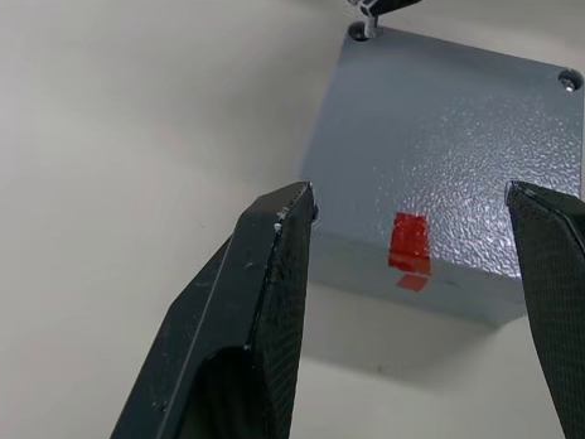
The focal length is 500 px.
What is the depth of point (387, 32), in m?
0.152
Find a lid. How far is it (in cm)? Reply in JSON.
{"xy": [458, 145], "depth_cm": 13.5}
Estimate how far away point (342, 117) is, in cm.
13.8
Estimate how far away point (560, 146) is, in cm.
13.8
